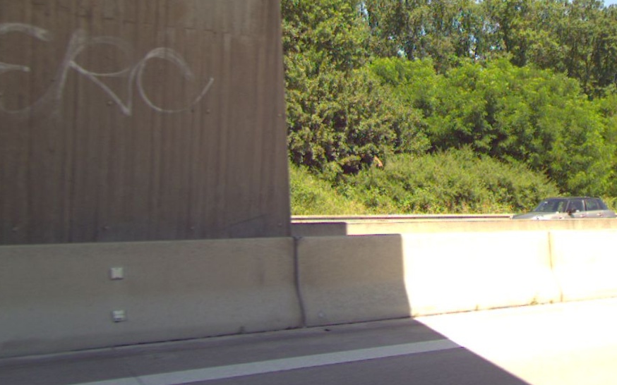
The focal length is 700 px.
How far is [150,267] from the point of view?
6.48 metres

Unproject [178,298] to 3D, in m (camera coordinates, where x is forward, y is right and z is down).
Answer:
(6.55, -1.18, 0.94)

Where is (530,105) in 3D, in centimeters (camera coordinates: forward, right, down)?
(4309, 1410, -533)

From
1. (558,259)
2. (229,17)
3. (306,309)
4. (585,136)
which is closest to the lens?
(306,309)

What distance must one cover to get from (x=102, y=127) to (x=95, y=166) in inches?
14.9

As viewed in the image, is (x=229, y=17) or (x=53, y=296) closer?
(x=53, y=296)

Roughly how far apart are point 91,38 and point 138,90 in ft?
2.13

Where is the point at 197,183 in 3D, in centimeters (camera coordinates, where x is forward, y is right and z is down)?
(759, -118, -10)

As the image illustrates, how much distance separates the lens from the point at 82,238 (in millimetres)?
7191

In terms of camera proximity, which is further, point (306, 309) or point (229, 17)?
point (229, 17)

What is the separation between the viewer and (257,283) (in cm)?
685

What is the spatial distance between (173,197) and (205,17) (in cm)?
186

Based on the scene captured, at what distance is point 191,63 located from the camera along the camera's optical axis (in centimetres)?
742

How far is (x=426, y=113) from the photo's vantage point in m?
45.8

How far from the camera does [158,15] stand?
23.8 ft

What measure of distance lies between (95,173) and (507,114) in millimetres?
40173

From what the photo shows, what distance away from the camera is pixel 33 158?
22.8ft

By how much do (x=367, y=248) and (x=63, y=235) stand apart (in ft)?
10.0

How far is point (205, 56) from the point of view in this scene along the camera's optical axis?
24.7 feet

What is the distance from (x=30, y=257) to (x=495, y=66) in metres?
46.4

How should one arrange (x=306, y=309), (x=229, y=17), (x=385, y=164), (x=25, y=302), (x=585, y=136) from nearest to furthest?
(x=25, y=302) → (x=306, y=309) → (x=229, y=17) → (x=385, y=164) → (x=585, y=136)

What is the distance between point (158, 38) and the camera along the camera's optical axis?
7.28m
